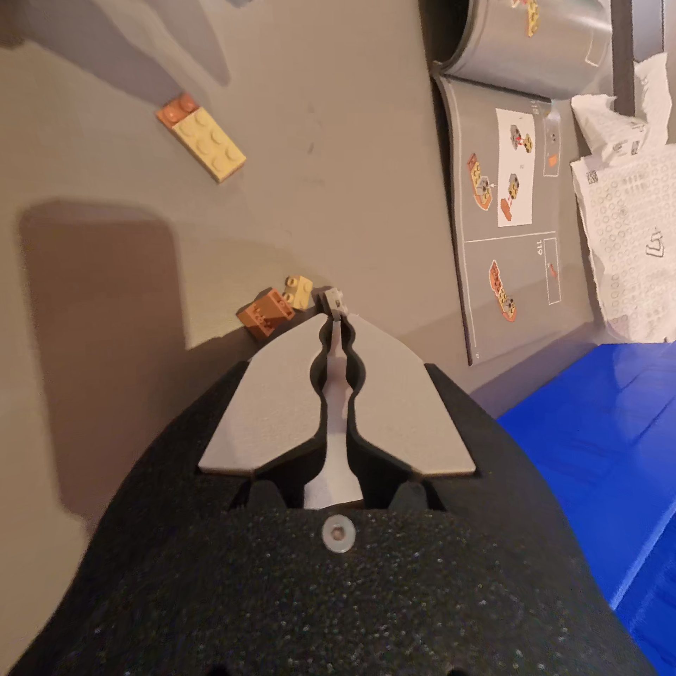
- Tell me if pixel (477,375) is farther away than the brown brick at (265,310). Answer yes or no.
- Yes.
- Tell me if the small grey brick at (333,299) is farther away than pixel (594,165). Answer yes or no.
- No.
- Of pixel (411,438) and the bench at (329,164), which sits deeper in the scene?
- The bench at (329,164).
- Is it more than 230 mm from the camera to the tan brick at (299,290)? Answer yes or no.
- No.
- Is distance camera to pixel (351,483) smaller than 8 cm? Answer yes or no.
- No.
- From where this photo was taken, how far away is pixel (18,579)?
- Roughly 10.3 cm.
